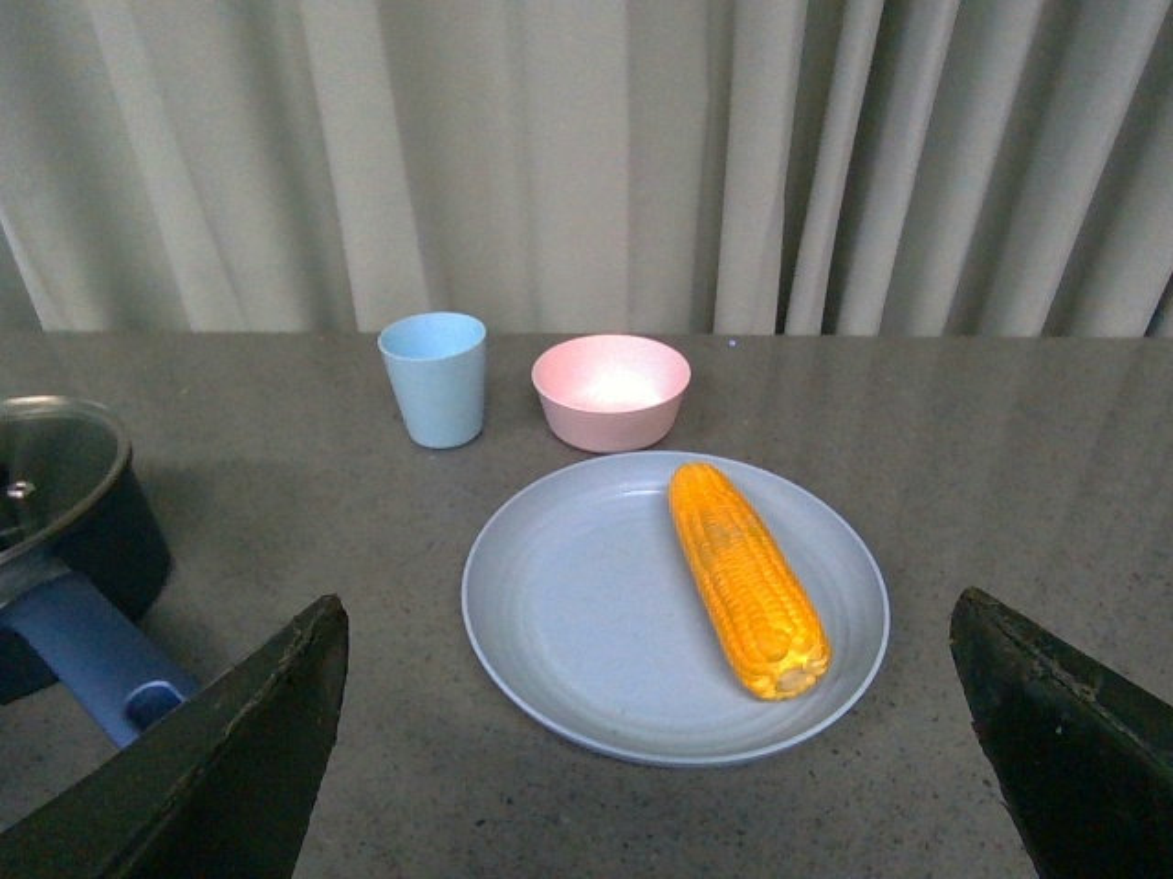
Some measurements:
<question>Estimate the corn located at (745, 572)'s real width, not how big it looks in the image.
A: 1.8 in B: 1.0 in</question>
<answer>A</answer>
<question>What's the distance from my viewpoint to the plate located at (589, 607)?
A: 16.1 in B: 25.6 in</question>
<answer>A</answer>
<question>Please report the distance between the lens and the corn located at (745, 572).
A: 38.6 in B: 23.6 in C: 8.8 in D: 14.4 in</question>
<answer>D</answer>
